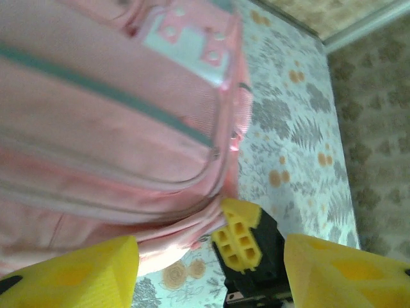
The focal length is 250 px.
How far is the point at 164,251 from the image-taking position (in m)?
0.20

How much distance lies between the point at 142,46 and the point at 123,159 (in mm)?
131

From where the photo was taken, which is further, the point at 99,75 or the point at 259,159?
the point at 259,159

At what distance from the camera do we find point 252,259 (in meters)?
0.22

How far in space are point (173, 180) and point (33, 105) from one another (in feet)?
0.39

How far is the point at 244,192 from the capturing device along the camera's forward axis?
1.590 ft

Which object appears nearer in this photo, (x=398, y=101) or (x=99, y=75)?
(x=99, y=75)

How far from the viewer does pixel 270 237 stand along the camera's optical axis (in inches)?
9.05

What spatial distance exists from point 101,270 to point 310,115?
70.7cm

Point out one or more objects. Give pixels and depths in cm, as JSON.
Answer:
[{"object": "pink backpack", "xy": [109, 115], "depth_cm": 20.5}]

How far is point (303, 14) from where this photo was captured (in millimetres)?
744

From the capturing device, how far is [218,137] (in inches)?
10.41

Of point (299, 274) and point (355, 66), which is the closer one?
point (299, 274)

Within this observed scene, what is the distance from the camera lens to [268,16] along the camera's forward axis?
0.66m

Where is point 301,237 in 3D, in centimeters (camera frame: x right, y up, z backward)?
(3.2, -2.8, -8.5)

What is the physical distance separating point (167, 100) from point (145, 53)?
0.06 meters

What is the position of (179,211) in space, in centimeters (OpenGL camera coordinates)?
(-2.4, -5.0, -21.7)

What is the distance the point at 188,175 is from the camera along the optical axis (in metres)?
0.23
